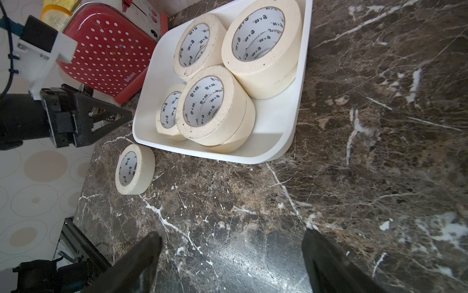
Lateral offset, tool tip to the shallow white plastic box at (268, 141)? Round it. Right by 6 cm
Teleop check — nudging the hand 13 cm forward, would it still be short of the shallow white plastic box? Yes
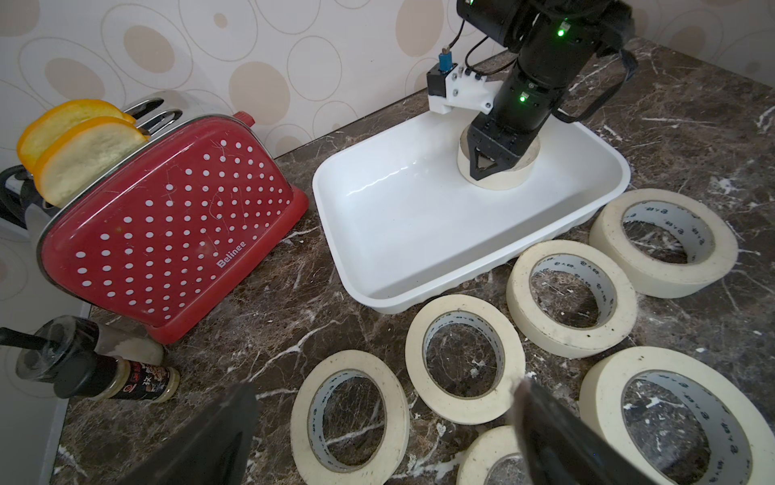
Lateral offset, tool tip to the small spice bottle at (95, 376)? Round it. Left by 29 cm
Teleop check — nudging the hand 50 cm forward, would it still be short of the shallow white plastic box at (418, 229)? No
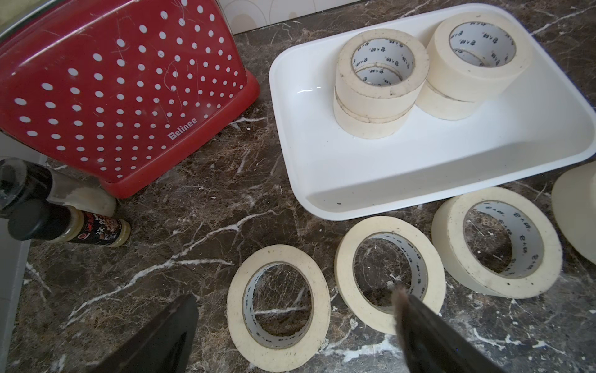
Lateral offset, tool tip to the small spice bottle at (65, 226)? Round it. Left by 26 cm
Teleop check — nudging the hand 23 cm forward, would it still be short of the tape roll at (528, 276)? No
